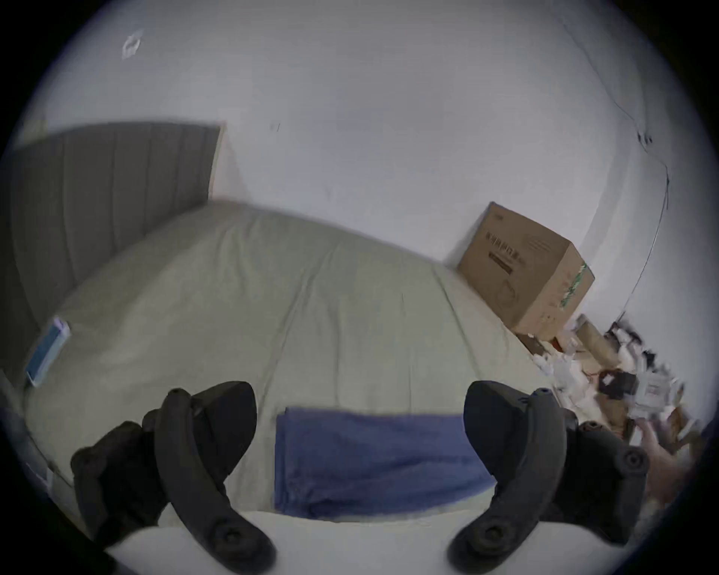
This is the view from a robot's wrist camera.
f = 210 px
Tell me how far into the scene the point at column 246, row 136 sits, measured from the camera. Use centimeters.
76.1 cm.
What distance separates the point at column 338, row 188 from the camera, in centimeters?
96.9 cm.
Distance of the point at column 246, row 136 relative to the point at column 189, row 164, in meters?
0.344 m.
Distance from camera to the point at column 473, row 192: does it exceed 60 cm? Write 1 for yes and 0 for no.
1
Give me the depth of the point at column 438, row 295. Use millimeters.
888 mm.
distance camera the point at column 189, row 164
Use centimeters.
55.7 cm.
